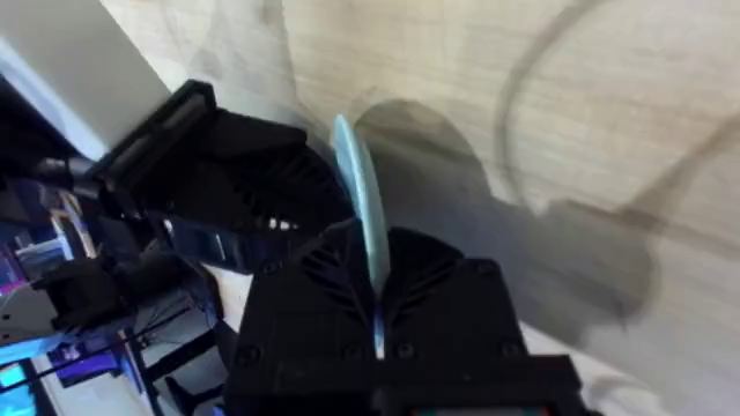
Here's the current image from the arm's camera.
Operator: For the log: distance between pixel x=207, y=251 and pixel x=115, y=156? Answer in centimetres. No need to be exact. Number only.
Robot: 6
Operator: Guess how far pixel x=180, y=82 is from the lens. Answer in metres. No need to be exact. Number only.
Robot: 0.37
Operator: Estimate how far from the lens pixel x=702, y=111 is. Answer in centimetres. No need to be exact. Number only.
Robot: 13
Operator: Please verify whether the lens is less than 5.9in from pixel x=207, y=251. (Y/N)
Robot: N
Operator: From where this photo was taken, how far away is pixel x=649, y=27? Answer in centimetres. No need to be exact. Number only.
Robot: 13
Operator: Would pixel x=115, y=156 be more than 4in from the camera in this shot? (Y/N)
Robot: Y
